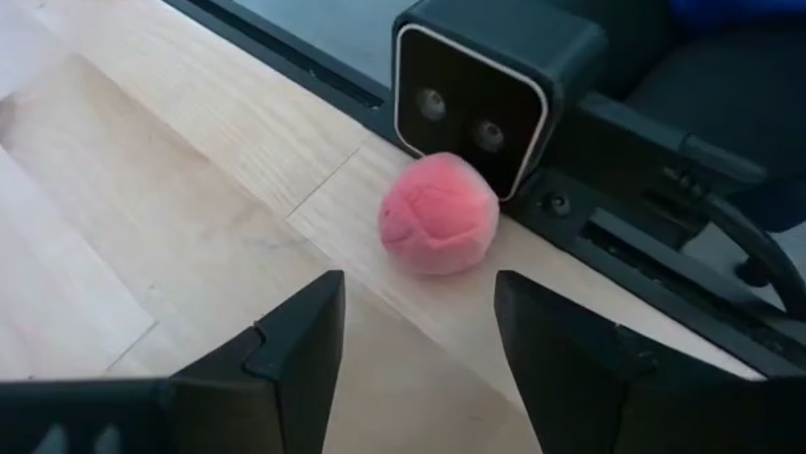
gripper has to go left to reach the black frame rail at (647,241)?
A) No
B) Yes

A

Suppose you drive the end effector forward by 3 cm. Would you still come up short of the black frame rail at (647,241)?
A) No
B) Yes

A

